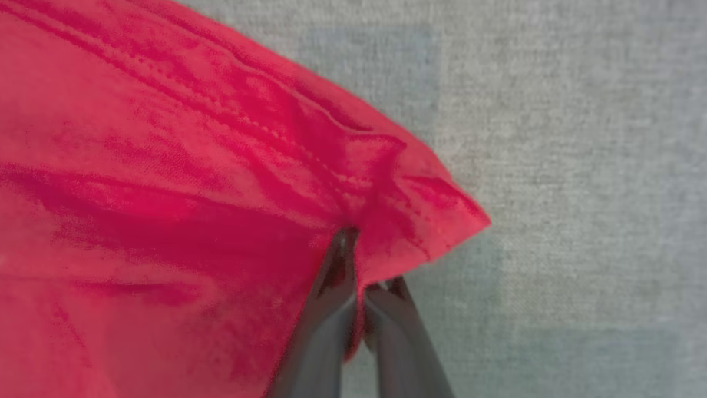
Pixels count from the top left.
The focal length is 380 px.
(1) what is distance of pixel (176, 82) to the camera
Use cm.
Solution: 8
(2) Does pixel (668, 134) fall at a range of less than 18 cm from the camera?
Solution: Yep
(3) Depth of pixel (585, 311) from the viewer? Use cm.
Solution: 10
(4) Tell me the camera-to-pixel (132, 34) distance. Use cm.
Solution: 8
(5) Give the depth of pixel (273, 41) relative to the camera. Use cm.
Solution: 9
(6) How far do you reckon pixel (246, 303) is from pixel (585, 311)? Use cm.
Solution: 9
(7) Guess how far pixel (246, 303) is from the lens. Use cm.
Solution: 10
